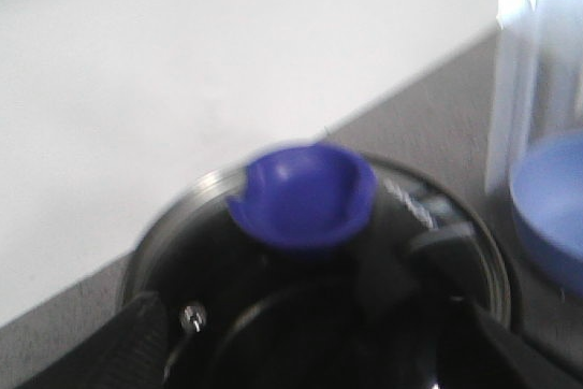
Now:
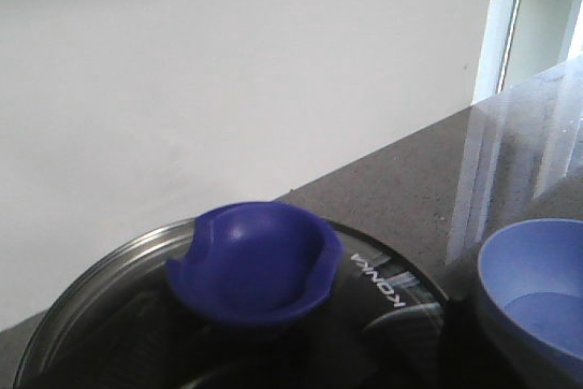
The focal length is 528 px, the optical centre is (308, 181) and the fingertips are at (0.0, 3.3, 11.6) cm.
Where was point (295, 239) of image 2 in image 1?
[334, 174]
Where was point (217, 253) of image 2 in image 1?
[269, 192]
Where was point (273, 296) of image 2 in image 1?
[320, 223]
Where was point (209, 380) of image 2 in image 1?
[274, 304]
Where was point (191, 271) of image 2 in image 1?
[249, 208]
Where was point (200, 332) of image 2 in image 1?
[259, 262]
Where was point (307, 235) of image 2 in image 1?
[344, 170]
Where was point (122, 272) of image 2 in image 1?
[192, 216]
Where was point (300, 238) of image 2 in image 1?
[338, 172]
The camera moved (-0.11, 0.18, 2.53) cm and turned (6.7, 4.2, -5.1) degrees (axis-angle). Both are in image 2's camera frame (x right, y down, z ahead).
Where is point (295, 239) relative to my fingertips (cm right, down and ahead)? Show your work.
In image 1: (334, 174)
Lens distortion: small
Without the rotation = (334, 174) rotated by (-6.7, -4.2, 5.1) degrees = (293, 236)
Disparity in y = 236 - 239 = -3 px, too small to triangulate
Depth ~ 19.5 cm
Right of the camera = (x - centre x) * depth / focal length = (295 - 308) * 19.5 / 528 = -0.5 cm
Down from the camera = (y - centre y) * depth / focal length = (239 - 181) * 19.5 / 528 = 2.1 cm
From the fingertips = (right, down, depth) - fingertips = (-0.5, 2.1, 19.5) - (0.0, 3.3, 11.6) = (-0.5, -1.2, 7.9) cm
If I closed now, would that point be between the fingertips? no
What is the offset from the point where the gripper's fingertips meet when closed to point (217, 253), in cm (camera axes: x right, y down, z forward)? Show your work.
In image 1: (269, 192)
Lens distortion: small
Without the rotation = (269, 192) rotated by (-6.7, -4.2, 5.1) degrees = (226, 249)
Disparity in x = 226 - 217 = 9 px, too small to triangulate
Depth ~ 19.0 cm
Right of the camera = (x - centre x) * depth / focal length = (217 - 308) * 19.0 / 528 = -3.3 cm
Down from the camera = (y - centre y) * depth / focal length = (253 - 181) * 19.0 / 528 = 2.6 cm
From the fingertips = (right, down, depth) - fingertips = (-3.3, 2.6, 19.0) - (0.0, 3.3, 11.6) = (-3.3, -0.7, 7.4) cm
If I closed now, would that point be between the fingertips? no
